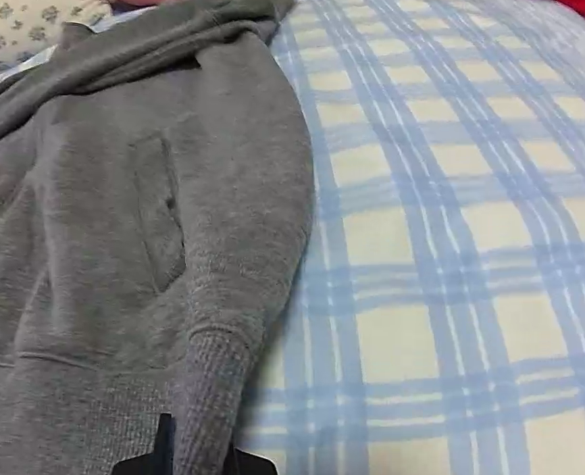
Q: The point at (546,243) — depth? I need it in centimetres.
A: approximately 16.6 centimetres
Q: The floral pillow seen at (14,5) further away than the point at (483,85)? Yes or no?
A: yes
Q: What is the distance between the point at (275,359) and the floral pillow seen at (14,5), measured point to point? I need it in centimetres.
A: approximately 87.4 centimetres
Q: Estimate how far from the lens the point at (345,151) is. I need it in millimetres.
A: approximately 222 millimetres
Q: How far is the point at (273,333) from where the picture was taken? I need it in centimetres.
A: approximately 15.3 centimetres
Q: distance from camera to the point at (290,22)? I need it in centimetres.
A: approximately 38.6 centimetres
